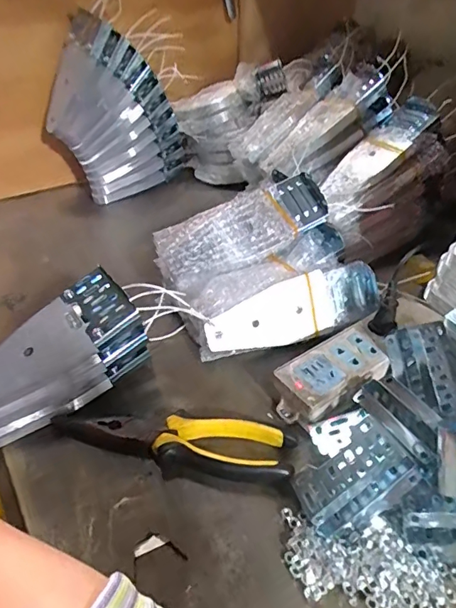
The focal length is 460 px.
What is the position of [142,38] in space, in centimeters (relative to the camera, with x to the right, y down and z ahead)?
(-11.7, -36.4, 62.9)

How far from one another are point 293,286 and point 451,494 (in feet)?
0.723

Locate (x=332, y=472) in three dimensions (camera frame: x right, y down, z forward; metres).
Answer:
(0.074, 0.119, 0.323)

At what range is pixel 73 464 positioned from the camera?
0.357m

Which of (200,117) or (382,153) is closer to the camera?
(382,153)

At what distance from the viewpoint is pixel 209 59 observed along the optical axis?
0.793 meters

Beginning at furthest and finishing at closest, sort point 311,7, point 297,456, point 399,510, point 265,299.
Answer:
1. point 311,7
2. point 265,299
3. point 297,456
4. point 399,510

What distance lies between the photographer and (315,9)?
2.545ft

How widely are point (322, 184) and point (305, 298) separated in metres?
0.187

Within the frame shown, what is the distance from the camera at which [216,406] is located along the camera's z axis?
41.1 cm

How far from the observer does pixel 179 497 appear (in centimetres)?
33.9

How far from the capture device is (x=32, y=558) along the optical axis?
208 mm

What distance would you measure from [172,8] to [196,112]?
0.730 feet

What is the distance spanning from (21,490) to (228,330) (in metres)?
0.214

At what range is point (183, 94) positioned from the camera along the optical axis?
71.9 cm

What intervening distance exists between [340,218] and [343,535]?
0.354 metres

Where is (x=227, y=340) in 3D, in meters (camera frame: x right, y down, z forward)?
(0.000, 0.035, 0.439)

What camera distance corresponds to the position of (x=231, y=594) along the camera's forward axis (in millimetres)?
286

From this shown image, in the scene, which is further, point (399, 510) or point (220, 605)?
point (399, 510)

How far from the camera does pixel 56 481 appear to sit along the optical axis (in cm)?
34.6

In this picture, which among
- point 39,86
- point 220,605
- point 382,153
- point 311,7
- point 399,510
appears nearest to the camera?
point 220,605

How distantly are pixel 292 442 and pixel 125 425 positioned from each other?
13.3 centimetres

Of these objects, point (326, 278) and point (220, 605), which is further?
point (326, 278)
